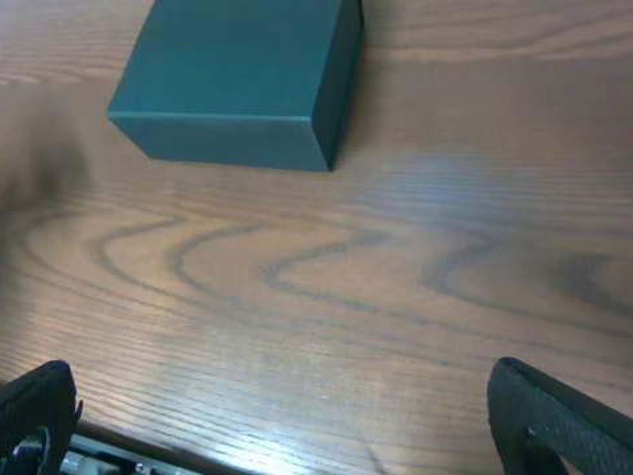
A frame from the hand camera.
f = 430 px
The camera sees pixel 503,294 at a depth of 0.33 m.
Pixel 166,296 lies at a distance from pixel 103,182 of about 0.16 m.
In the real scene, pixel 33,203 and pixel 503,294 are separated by 0.49 m, point to point.
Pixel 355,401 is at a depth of 0.33 m.
